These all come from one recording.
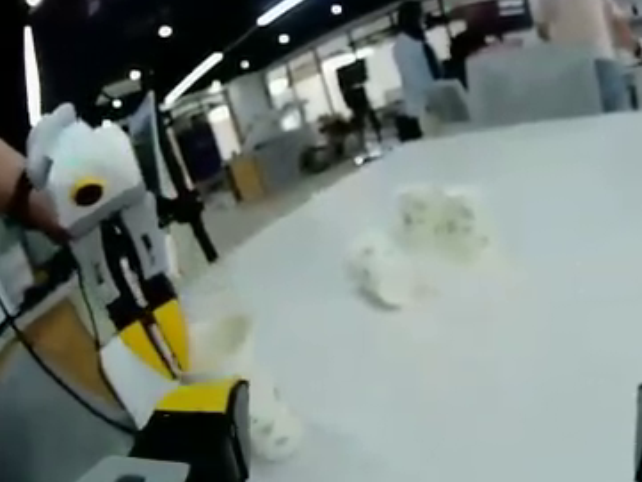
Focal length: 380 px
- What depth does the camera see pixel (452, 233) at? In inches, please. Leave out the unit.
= 16.3
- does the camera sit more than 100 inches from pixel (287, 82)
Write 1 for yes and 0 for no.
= 1
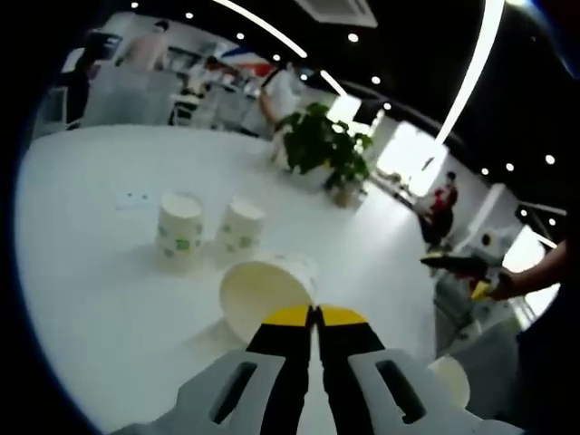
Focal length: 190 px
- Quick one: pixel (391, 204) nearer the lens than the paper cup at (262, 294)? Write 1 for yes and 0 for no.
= 0
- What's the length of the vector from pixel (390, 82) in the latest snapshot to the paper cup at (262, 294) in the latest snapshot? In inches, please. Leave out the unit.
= 190.0
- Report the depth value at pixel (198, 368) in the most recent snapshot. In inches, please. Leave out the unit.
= 4.7
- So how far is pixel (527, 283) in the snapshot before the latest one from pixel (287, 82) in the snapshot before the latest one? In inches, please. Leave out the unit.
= 233.4
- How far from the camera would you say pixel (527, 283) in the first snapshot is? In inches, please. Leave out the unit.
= 13.0
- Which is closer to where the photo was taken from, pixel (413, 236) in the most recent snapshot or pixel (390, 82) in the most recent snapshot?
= pixel (413, 236) in the most recent snapshot
